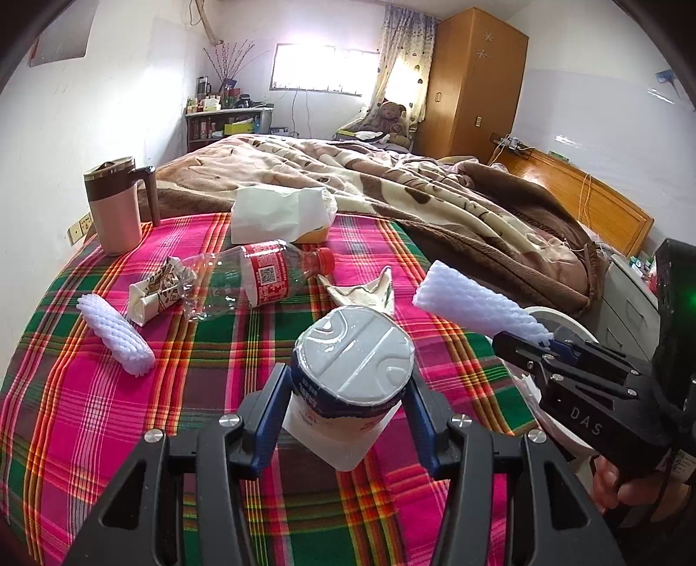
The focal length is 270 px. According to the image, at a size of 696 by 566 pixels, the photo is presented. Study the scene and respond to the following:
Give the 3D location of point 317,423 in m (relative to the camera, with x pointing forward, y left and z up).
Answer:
(0.111, 0.012, -0.055)

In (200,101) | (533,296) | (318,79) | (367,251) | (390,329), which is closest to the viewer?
(390,329)

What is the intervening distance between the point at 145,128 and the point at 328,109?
65.70 inches

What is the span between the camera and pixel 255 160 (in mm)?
925

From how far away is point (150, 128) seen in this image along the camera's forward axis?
117.7 cm

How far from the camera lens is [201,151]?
84.7 cm

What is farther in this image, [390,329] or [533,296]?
[533,296]

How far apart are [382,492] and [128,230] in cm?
43.3

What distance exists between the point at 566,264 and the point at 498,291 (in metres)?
0.379

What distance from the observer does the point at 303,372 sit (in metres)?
0.093

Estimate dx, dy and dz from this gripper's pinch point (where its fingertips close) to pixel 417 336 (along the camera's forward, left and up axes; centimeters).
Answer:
(12.6, -7.3, -0.1)

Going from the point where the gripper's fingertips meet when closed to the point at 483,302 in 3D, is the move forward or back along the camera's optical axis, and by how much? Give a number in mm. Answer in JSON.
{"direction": "forward", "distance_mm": 38}

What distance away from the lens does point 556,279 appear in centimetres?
64.0

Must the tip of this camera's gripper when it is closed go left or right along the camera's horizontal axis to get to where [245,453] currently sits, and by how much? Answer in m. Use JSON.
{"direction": "left", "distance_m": 0.028}

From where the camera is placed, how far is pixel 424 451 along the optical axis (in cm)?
7.4

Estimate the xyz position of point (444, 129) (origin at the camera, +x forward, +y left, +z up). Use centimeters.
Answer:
(171.9, -81.2, 137.8)

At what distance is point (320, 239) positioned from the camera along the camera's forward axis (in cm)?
35.8

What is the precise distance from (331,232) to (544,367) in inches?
13.25

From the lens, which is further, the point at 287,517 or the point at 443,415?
the point at 287,517

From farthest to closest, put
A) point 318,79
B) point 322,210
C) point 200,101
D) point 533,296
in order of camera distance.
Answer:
point 318,79 > point 200,101 > point 533,296 > point 322,210

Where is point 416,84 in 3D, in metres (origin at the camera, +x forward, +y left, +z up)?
(1.856, -0.696, 2.056)

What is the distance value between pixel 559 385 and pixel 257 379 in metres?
0.201

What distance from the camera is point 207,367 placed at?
196 mm

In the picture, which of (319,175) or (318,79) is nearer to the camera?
(319,175)

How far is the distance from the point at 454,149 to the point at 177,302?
212.0 centimetres

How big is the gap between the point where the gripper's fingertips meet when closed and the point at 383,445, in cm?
8.4

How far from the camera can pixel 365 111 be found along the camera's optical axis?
79.35 inches
